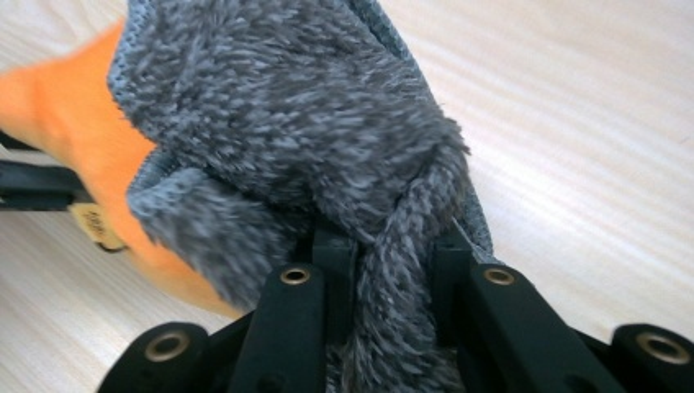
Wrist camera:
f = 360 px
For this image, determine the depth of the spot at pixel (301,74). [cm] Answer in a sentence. The spot at pixel (301,74) appears at a camera distance of 8.1 centimeters.
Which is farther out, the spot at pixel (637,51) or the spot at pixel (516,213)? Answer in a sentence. Of the spot at pixel (637,51) and the spot at pixel (516,213), the one farther from the camera is the spot at pixel (637,51).
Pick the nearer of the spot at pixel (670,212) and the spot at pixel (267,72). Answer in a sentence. Looking at the spot at pixel (670,212) and the spot at pixel (267,72), what sits nearer the lens is the spot at pixel (267,72).
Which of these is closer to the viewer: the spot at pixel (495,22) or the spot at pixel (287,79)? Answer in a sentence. Of the spot at pixel (495,22) and the spot at pixel (287,79), nearest the camera position is the spot at pixel (287,79).
